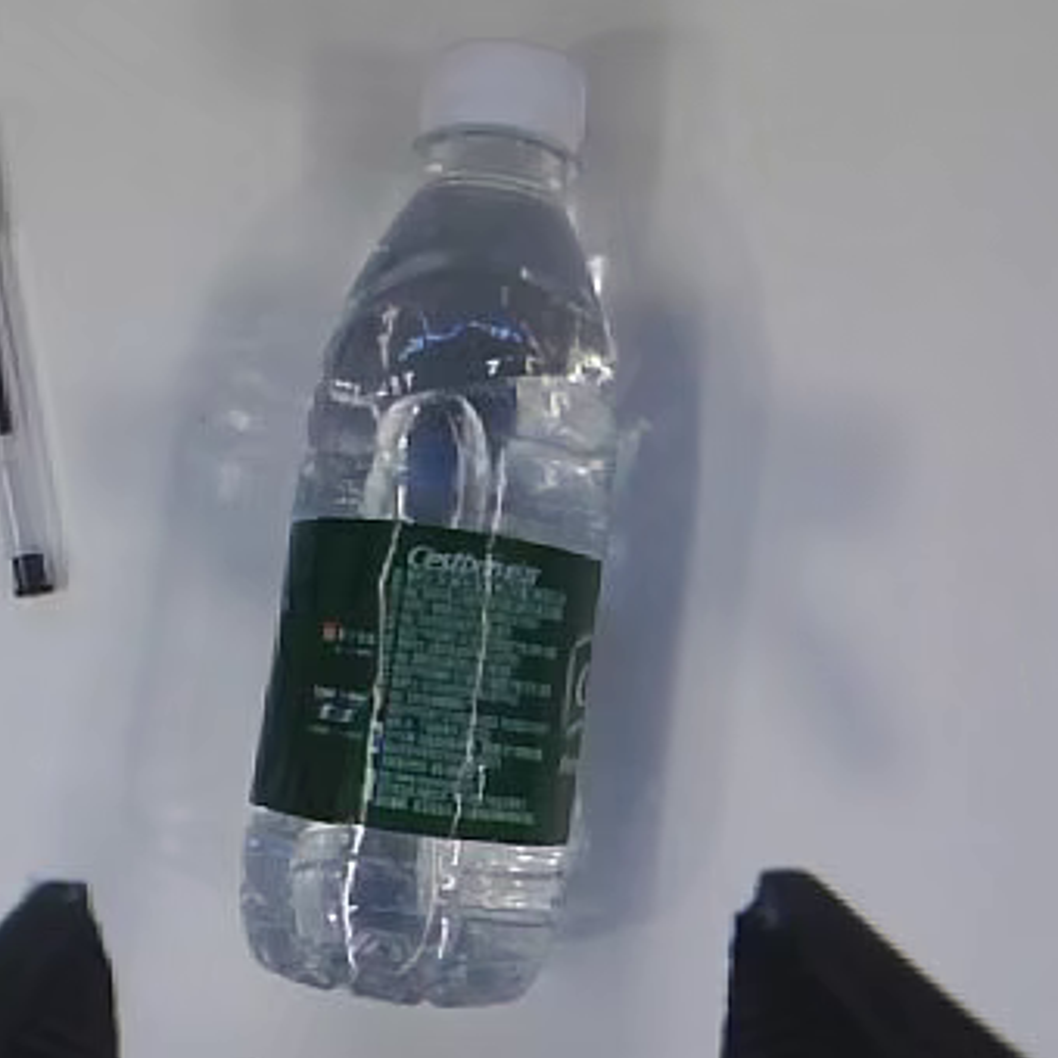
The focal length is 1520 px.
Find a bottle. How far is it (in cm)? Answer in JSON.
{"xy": [421, 745], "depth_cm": 26.3}
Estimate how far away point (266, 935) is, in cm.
27.3
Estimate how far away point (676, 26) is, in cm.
32.2
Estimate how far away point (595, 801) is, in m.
0.32
